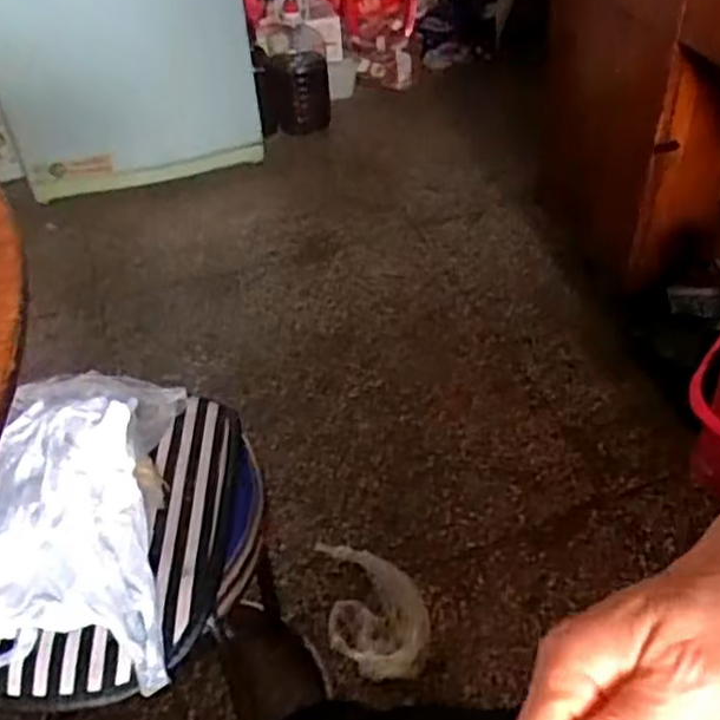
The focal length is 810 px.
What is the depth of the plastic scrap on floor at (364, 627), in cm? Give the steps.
Edge pixels: (372, 553), (373, 682)
Physical size ≈ 18.3 cm
Apparent size = sqrt((373 - 372)^2 + (682 - 553)^2) = 129 px
Depth = focal length * physical size / apparent size = 810 * 18.3 / 129 = 114.9 cm
